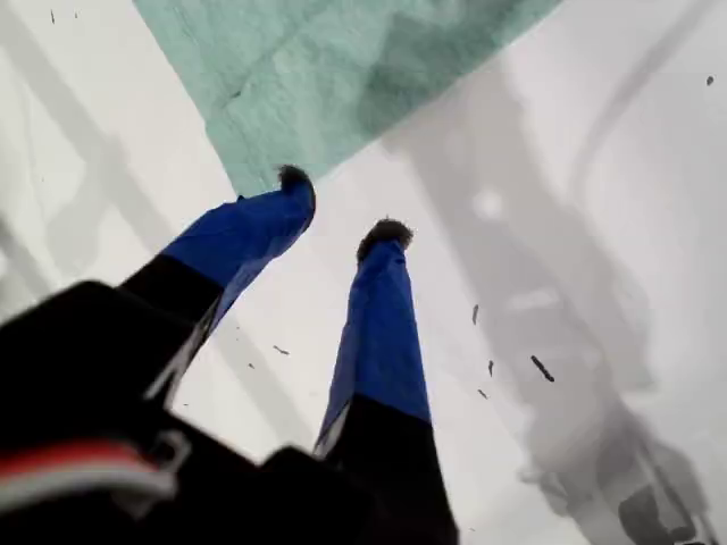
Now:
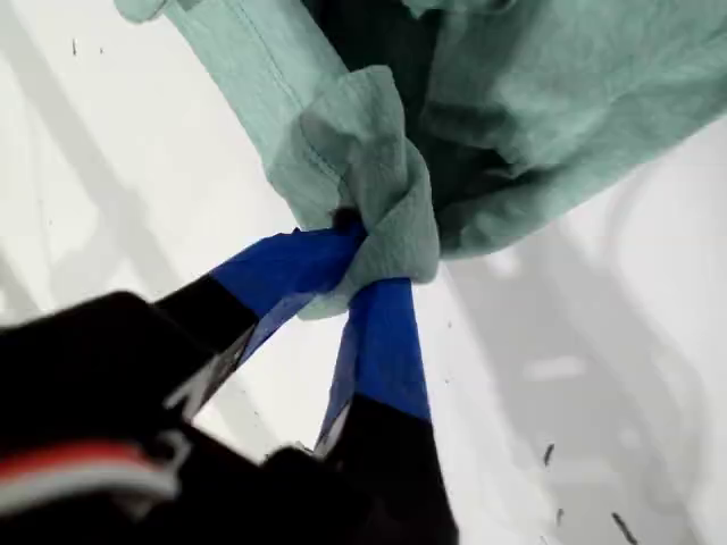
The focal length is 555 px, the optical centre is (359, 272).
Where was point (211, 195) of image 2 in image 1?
[182, 132]
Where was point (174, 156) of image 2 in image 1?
[147, 100]
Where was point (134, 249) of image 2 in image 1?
[119, 194]
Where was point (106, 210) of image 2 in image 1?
[92, 161]
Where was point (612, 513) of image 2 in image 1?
[532, 366]
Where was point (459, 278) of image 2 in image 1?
[390, 174]
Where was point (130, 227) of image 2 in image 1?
[113, 174]
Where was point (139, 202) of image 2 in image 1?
[120, 149]
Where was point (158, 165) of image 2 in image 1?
[134, 111]
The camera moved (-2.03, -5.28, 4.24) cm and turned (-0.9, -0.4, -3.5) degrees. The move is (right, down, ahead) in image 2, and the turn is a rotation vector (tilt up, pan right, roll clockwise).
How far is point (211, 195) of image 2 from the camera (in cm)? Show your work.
In image 1: (182, 132)
Lens distortion: small
With the camera's turn undone = (182, 132) rotated by (0.9, 0.4, 3.5) degrees = (195, 113)
Disparity in y = 113 − 195 = -82 px
Pixels from centre = 113 − 272 = -159 px
Depth = (focal length × move down − pixels from centre × move ahead) ÷ disparity = (555 × (-5.28) − (-159) × 4.24) ÷ (-82) = (-2930.4 − (-674.16)) ÷ (-82) = -2256.24 ÷ (-82) = 27.5 cm
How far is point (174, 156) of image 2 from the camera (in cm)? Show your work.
In image 1: (147, 100)
Lens distortion: small
With the camera's turn undone = (147, 100) rotated by (0.9, 0.4, 3.5) degrees = (162, 78)
Disparity in y = 78 − 156 = -78 px
Pixels from centre = 78 − 272 = -194 px
Depth = (focal length × move down − pixels from centre × move ahead) ÷ disparity = (555 × (-5.28) − (-194) × 4.24) ÷ (-78) = (-2930.4 − (-822.56)) ÷ (-78) = -2107.84 ÷ (-78) = 27.0 cm
